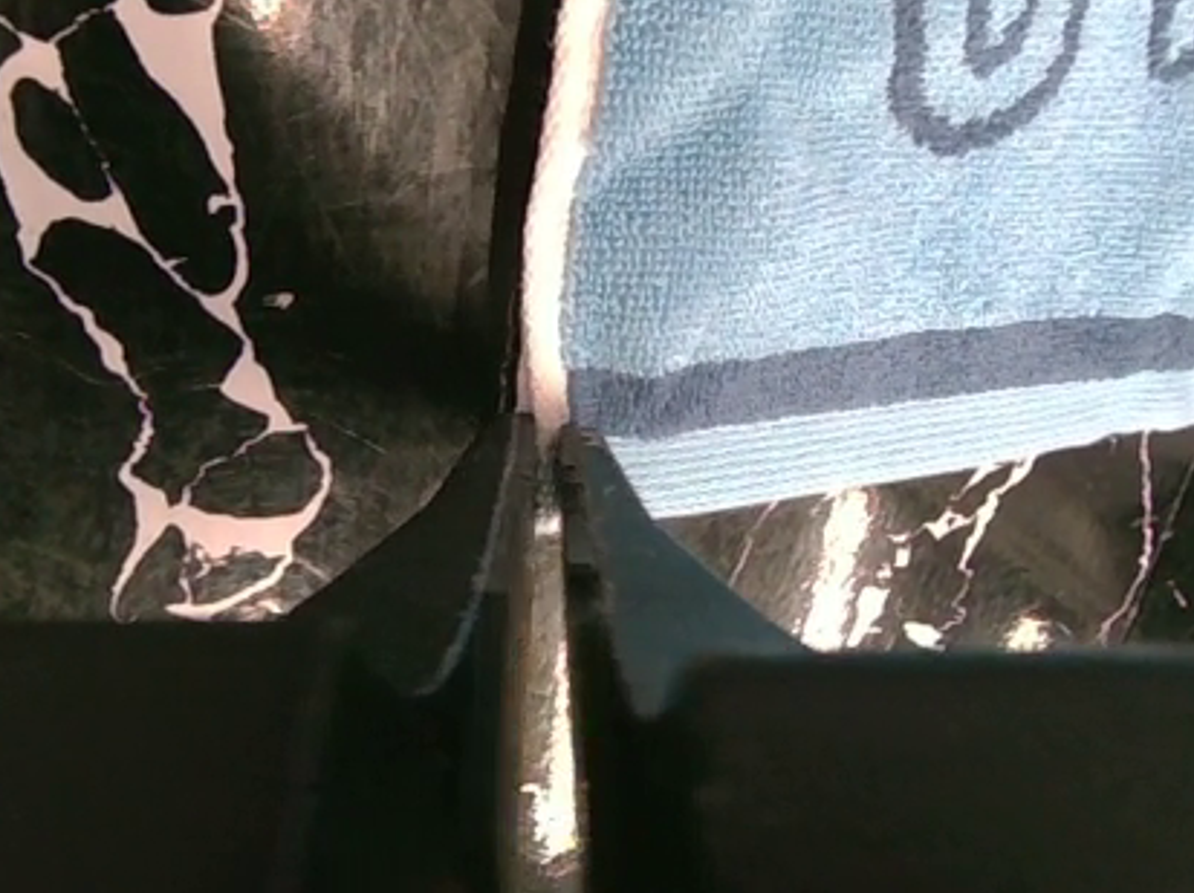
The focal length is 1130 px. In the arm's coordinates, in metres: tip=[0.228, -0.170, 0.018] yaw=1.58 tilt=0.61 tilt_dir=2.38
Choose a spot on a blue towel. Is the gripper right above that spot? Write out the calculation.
Blue towel: pixel (1016, 93)
Spot straight below the gripper: (547, 454)
Offset right in the picture ≈ 0.074 m
Offset up in the picture ≈ 0.040 m
Picture right, in the arm's axes = (cos(yaw), sin(yaw)) = (cos(1.58), sin(1.58)) = (-0.009, 1.000)
Picture up, in the arm's axes = (-sin(yaw), cos(yaw)) = (-1.000, -0.009)
Move = offset right * picture right + offset up * picture up = 0.074 * (-0.009, 1.000) + 0.040 * (-1.000, -0.009) = (-0.041, 0.074) m
Target = tip + move = (0.228, -0.170) + (-0.041, 0.074) = (0.187, -0.096) m
Distance to move = sqrt((-0.041)^2 + 0.074^2) = 0.085 m
Lined up (within 0.02 m)? 0.085 >= 0.02, so no
